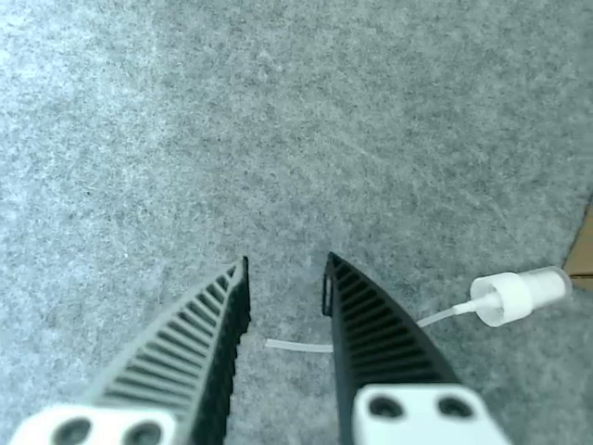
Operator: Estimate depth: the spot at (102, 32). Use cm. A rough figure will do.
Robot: 23 centimeters
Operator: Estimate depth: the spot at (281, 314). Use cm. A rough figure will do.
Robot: 21 centimeters
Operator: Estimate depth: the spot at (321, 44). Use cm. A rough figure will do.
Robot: 24 centimeters
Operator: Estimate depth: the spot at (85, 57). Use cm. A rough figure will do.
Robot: 23 centimeters
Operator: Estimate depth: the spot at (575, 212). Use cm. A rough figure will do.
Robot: 23 centimeters
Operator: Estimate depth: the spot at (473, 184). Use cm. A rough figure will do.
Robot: 23 centimeters
